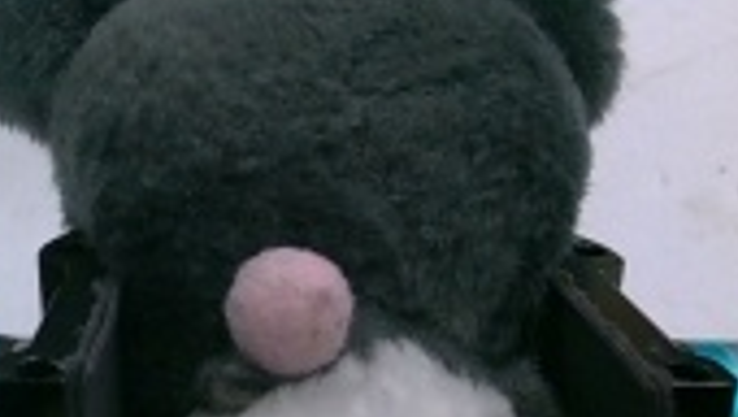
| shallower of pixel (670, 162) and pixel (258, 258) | pixel (258, 258) |
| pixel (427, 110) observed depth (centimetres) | 8.4 |
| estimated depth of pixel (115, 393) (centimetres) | 8.2 |
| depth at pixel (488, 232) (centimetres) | 8.6 |
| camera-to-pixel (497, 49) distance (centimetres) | 8.7 |
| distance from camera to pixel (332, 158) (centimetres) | 8.2 |
